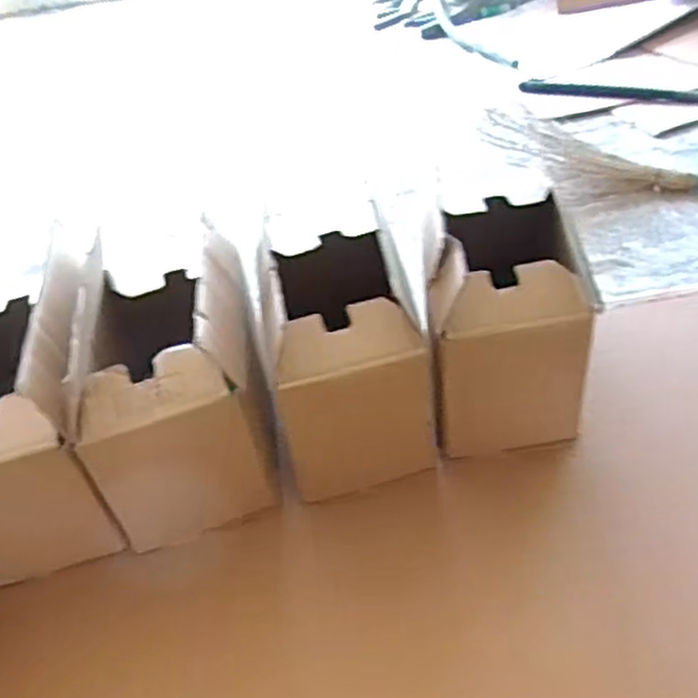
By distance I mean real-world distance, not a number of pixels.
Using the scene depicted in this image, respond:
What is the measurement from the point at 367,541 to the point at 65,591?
0.906 ft

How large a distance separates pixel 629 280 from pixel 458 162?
0.62 meters

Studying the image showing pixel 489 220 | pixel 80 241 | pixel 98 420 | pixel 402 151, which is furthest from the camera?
pixel 402 151

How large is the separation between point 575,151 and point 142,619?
2171 mm

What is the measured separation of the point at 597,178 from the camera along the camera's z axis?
2369mm

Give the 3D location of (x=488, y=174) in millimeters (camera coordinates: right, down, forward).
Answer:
(414, -518, 2187)

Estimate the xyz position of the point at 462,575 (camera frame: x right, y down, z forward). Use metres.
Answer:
(0.107, 0.212, 0.693)

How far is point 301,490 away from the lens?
0.69 m

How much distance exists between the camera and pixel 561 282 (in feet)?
2.02

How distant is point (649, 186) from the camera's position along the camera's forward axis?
7.668ft

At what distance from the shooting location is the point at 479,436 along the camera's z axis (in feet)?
2.25

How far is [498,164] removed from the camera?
2.29 m

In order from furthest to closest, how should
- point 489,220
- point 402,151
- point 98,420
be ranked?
1. point 402,151
2. point 489,220
3. point 98,420

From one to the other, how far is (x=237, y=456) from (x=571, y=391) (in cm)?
30.4

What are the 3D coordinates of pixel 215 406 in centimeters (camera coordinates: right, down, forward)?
(-10.5, 4.5, 57.8)

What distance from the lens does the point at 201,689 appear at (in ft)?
2.17

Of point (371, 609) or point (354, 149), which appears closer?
point (371, 609)

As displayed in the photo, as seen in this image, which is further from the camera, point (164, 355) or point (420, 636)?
point (420, 636)

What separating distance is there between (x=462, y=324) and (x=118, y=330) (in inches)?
12.67

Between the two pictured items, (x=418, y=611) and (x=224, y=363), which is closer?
(x=224, y=363)

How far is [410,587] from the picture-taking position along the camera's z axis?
2.269 ft

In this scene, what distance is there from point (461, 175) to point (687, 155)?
2.987ft

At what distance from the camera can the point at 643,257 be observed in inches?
82.97
